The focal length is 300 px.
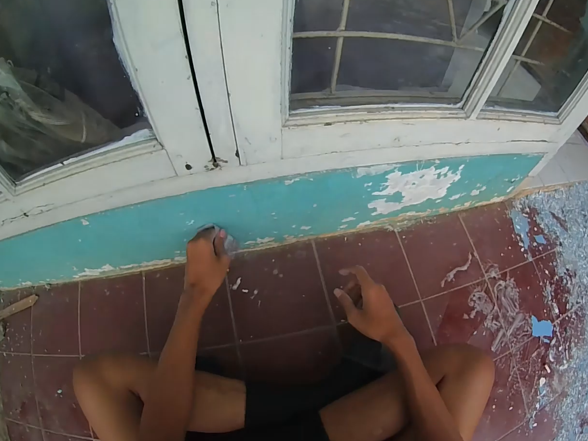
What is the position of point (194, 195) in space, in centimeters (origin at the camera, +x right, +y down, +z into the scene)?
(-15.6, -3.9, 44.8)

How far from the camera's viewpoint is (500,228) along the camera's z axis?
67.9 cm

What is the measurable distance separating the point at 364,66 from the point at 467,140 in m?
0.251

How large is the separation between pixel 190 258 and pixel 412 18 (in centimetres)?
172.9

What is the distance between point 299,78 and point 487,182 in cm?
48.8

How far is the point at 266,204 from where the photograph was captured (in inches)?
19.80

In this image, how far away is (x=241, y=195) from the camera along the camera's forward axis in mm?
464

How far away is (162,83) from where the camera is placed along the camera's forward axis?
265 millimetres

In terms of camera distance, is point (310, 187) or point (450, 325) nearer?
point (310, 187)

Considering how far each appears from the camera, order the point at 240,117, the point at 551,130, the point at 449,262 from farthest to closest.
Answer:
1. the point at 449,262
2. the point at 551,130
3. the point at 240,117

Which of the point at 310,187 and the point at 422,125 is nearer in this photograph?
the point at 422,125

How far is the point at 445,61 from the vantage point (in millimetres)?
483

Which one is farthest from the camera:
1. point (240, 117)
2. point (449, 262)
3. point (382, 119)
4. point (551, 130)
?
point (449, 262)

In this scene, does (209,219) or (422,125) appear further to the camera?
(209,219)

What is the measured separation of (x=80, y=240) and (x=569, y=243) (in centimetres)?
131.7

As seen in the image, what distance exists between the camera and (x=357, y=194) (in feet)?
1.745

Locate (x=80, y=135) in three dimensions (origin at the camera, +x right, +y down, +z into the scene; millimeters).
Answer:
(-312, -120, 332)

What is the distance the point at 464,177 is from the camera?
1.791 ft

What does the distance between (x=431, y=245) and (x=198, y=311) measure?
531 millimetres

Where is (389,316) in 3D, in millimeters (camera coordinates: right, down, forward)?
(137, 141, 402)

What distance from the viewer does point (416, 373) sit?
0.344 metres

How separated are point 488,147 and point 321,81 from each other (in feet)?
1.125

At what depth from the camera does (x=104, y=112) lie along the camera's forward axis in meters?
0.376
